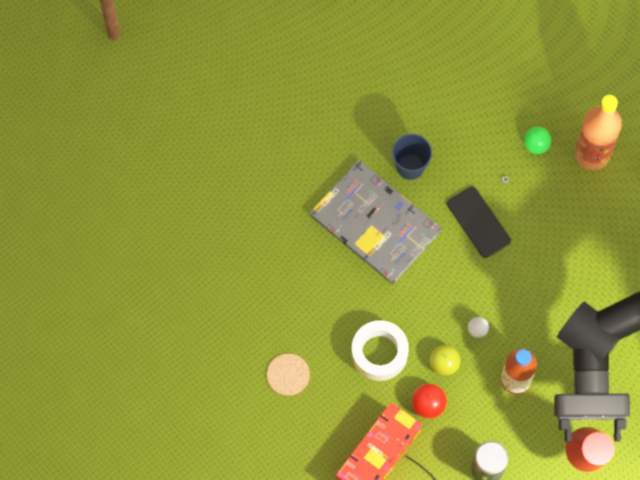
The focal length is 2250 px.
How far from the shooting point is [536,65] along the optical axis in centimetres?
485.0

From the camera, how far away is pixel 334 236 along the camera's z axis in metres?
4.735

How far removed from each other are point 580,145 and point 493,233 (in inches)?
10.17

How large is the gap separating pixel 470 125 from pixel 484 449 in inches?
29.16

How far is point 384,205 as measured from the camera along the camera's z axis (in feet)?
15.538

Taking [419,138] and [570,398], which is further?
[419,138]

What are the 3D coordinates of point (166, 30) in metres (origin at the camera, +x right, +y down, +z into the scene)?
(-0.332, -0.453, 4.876)

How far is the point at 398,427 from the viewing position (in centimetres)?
454.4

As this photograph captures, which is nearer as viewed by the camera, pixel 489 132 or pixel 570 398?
pixel 570 398

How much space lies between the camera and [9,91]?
4834 mm

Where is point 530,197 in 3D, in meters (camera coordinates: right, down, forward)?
(0.445, -0.090, 4.760)

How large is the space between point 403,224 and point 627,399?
2.111 ft

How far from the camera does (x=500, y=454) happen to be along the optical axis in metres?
4.471

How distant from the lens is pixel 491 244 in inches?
185.85

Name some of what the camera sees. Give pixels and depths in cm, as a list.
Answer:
- bottle [518,371]: 449.3 cm

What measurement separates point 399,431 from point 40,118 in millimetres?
1033

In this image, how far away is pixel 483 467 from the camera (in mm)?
4463

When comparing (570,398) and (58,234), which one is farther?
(58,234)
